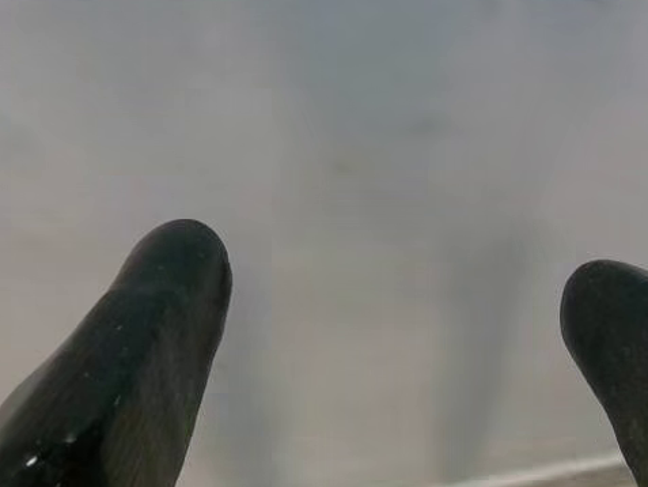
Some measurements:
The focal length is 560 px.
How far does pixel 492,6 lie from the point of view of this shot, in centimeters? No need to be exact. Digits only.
38

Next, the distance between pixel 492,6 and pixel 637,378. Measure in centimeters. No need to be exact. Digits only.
36

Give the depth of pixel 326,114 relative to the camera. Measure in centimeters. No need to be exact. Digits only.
42

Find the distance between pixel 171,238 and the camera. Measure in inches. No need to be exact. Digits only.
4

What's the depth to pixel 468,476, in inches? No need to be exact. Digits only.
32

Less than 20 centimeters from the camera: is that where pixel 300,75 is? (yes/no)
no

